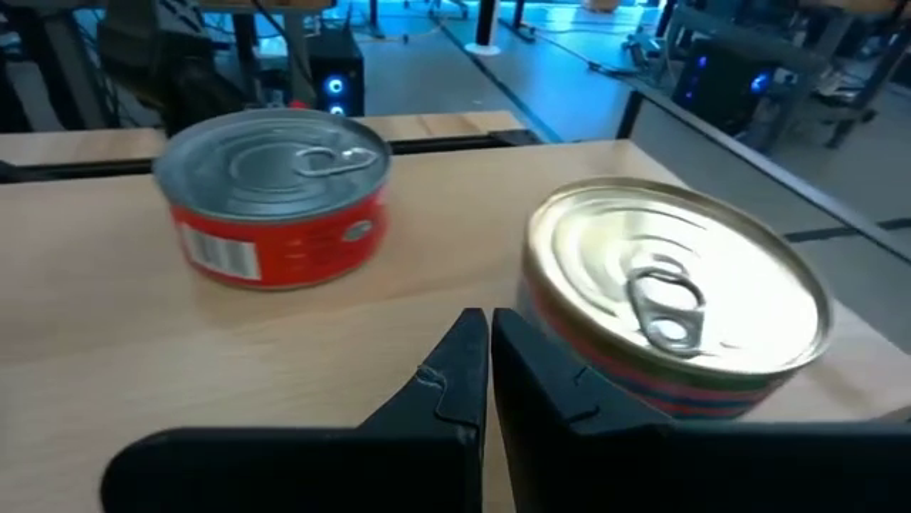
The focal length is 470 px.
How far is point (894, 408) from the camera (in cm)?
15.5
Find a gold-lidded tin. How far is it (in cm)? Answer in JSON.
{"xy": [673, 302], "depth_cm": 13.0}
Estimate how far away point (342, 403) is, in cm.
13.5
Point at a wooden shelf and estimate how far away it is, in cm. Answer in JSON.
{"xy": [116, 314], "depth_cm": 15.2}
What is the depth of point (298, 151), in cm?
18.3
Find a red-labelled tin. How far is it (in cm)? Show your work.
Position in the image: (274, 195)
Endpoints: (167, 199), (380, 199)
Size in the image = 380 − 167 = 213 px
Actual size ≈ 7.0 cm
Distance from the camera = focal length × actual size ÷ size in the image = 470 × 7.0 ÷ 213 = 15.4 cm
